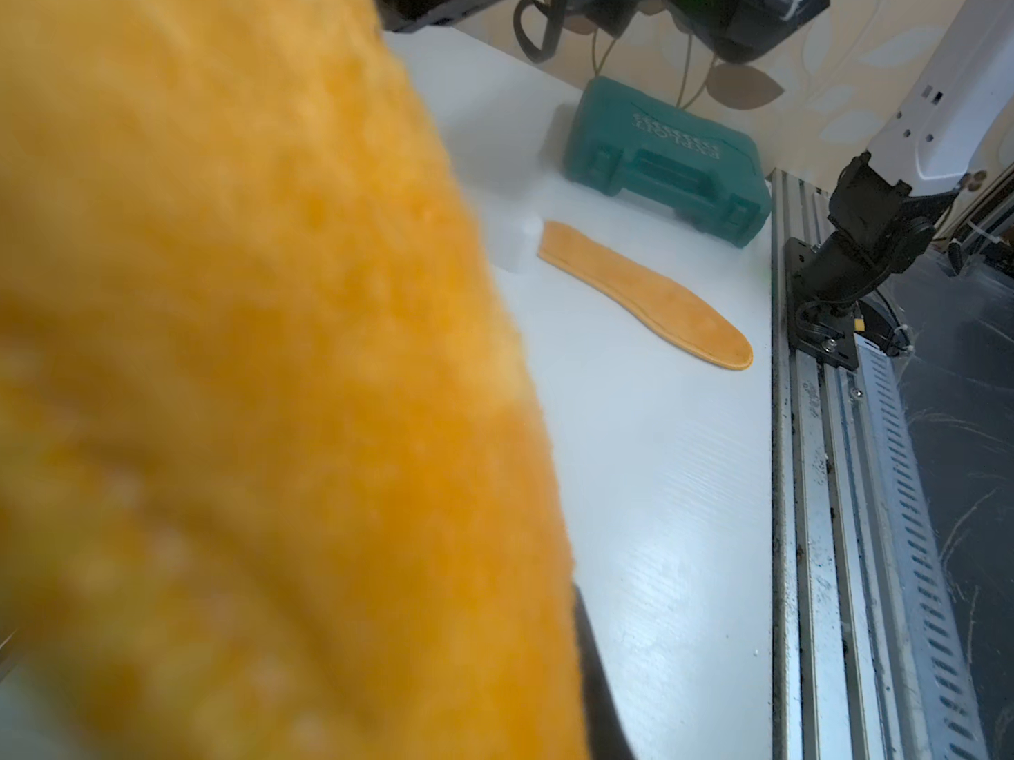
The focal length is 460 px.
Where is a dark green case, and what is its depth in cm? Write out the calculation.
Location: (637, 146)
Edge pixels: (574, 123), (771, 201)
Span in pixels = √((771 - 574)² + (201 - 123)²) = 212 px
Real span ≈ 23.7 cm
Depth = focal length × real span / span in pixels = 460 × 23.7 / 212 = 51.4 cm
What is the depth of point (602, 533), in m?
0.287
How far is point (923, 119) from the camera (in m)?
0.364
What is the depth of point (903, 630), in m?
0.301
